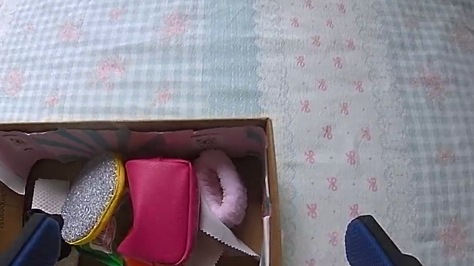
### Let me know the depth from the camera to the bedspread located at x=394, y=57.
395mm

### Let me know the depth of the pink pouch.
295mm

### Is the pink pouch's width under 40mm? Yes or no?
no

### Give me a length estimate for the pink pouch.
96mm

